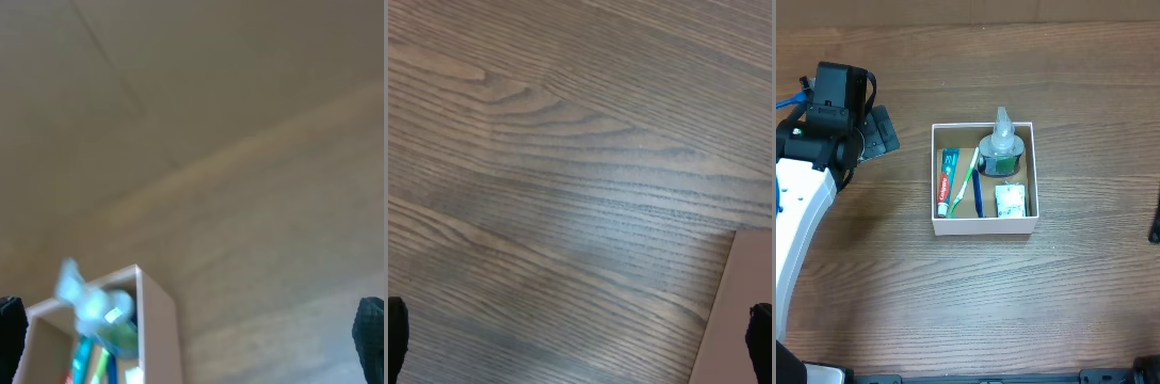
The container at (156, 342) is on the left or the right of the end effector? left
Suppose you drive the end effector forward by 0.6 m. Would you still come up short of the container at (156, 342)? no
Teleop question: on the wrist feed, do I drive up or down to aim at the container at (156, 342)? down
